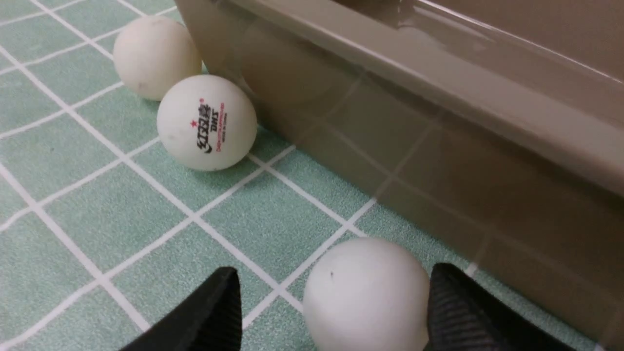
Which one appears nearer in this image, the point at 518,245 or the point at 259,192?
the point at 518,245

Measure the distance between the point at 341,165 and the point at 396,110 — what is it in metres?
0.06

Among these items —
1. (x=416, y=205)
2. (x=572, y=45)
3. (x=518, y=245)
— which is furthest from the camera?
(x=572, y=45)

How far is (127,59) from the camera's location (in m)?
0.20

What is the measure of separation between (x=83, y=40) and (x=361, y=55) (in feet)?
0.72

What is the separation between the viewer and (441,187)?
0.464 ft

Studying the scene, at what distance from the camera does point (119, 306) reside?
0.15m

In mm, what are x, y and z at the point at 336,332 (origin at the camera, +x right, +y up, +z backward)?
(4, -41, -122)

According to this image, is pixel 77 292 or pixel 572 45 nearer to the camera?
pixel 77 292

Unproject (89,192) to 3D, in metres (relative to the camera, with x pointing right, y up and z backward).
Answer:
(-0.096, -0.004, -0.184)

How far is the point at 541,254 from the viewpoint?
0.430 ft

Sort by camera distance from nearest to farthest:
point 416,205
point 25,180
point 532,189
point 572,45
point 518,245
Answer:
1. point 532,189
2. point 518,245
3. point 416,205
4. point 25,180
5. point 572,45

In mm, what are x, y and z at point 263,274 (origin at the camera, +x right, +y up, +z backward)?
(-22, -34, -163)

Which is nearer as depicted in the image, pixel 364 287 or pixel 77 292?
pixel 364 287

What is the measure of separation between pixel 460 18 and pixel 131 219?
239 millimetres

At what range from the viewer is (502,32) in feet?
0.93

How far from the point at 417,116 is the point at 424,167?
25 mm

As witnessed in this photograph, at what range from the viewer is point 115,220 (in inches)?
6.89

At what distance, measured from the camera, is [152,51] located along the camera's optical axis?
19.8 centimetres

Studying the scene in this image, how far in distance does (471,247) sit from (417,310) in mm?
48

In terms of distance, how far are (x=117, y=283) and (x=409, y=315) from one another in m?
0.10

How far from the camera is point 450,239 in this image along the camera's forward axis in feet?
0.54

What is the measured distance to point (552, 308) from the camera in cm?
15.1
